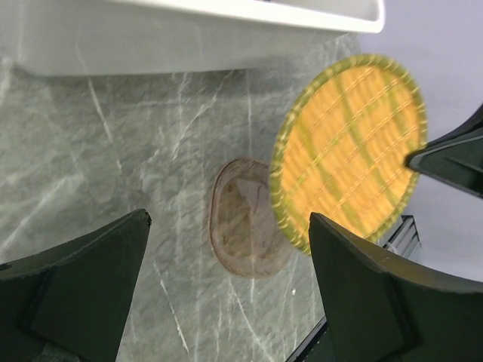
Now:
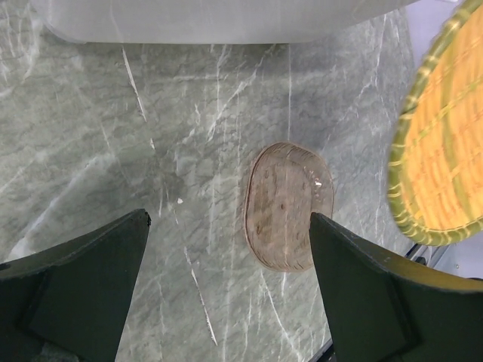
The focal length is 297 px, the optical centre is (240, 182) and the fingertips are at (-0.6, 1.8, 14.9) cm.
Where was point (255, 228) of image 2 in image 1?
[221, 238]
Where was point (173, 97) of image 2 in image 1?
[138, 121]
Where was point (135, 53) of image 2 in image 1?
[101, 82]
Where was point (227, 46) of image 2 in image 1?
[187, 73]
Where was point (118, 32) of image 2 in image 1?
[84, 65]
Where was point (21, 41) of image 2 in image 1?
out of view
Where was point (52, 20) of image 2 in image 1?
[21, 57]
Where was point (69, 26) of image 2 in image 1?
[37, 61]
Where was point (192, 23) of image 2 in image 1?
[153, 54]
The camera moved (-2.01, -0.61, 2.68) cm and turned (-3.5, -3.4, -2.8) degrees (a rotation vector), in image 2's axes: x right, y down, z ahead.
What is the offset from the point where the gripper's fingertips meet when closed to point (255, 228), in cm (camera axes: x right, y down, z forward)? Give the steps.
Match in image 1: (221, 238)
Lens distortion: small
With the camera's turn undone = (221, 238) rotated by (3.5, 3.4, 2.8) degrees = (237, 219)
Parallax in x = 237 - 255 = -18 px
Pixels from centre = 237 - 240 = -3 px
Depth = (focal length * move right - pixels from centre * move ahead) / parallax = (297 * (-2.01) - (-3) * 2.68) / (-18) = (-596.97 - (-8.04)) / (-18) = -588.93 / (-18) = 32.7 cm
Right of the camera = (x - centre x) * depth / focal length = (255 - 240) * 32.7 / 297 = 1.7 cm
Down from the camera = (y - centre y) * depth / focal length = (228 - 182) * 32.7 / 297 = 5.1 cm
From the fingertips = (right, down, depth) - fingertips = (1.7, 5.1, 32.7) - (-0.6, 1.8, 14.9) = (2.3, 3.3, 17.8) cm
If I closed now, would that point be between the fingertips? no
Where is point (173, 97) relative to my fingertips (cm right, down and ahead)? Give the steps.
Match in image 1: (138, 121)
Lens distortion: small
With the camera's turn undone = (138, 121) rotated by (3.5, 3.4, 2.8) degrees = (159, 99)
Parallax in x = 159 - 173 = -14 px
Pixels from centre = 159 - 240 = -81 px
Depth = (focal length * move right - pixels from centre * move ahead) / parallax = (297 * (-2.01) - (-81) * 2.68) / (-14) = (-596.97 - (-217.08)) / (-14) = -379.89 / (-14) = 27.1 cm
Right of the camera = (x - centre x) * depth / focal length = (173 - 240) * 27.1 / 297 = -6.1 cm
Down from the camera = (y - centre y) * depth / focal length = (97 - 182) * 27.1 / 297 = -7.8 cm
From the fingertips = (right, down, depth) - fingertips = (-6.1, -7.8, 27.1) - (-0.6, 1.8, 14.9) = (-5.5, -9.6, 12.2) cm
If I closed now, would that point be between the fingertips? no
